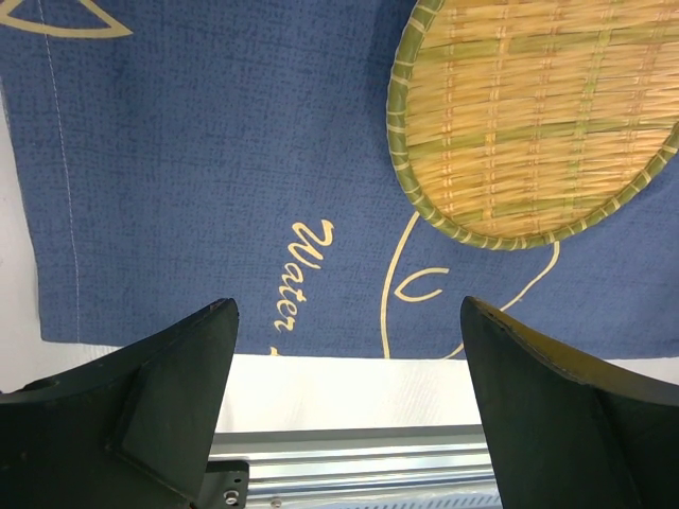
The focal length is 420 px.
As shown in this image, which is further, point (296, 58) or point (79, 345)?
point (79, 345)

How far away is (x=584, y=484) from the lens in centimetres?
7.2

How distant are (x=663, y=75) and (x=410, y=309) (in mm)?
198

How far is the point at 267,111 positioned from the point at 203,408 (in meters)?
0.145

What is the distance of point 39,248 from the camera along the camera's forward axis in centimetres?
22.0

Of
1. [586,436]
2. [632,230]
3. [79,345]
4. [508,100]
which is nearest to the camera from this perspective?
[586,436]

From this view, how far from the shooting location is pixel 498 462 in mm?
113

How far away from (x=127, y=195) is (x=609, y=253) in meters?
0.320

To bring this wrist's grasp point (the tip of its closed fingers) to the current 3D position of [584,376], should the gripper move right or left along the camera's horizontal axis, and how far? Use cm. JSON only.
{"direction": "right", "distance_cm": 4.5}

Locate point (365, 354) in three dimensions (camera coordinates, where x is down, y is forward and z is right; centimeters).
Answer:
(7.4, 31.0, 1.5)

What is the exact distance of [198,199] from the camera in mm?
224

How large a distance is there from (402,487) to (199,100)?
424mm

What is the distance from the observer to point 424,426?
0.392 meters

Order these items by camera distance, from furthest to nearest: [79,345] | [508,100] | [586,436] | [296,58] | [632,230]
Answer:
[632,230]
[79,345]
[508,100]
[296,58]
[586,436]

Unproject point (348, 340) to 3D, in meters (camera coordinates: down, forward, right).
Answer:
(0.062, 0.299, 0.003)

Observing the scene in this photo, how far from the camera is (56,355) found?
26.8 cm

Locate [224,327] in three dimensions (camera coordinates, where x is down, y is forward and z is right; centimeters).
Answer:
(2.3, 13.5, -3.9)

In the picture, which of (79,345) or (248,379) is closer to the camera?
(79,345)

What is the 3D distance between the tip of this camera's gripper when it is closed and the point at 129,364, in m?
0.078

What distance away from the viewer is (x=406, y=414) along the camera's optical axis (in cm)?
37.3

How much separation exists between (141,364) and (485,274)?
0.802ft

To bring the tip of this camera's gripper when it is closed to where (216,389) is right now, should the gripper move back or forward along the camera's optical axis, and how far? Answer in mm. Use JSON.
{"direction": "back", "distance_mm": 21}

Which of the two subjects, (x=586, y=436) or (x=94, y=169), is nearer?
(x=586, y=436)

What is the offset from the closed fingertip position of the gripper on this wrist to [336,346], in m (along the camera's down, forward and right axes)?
(0.047, 0.151, -0.007)

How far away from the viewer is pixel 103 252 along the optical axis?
0.230 m

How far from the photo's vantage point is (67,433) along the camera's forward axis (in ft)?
0.202

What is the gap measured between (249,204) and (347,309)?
102 millimetres
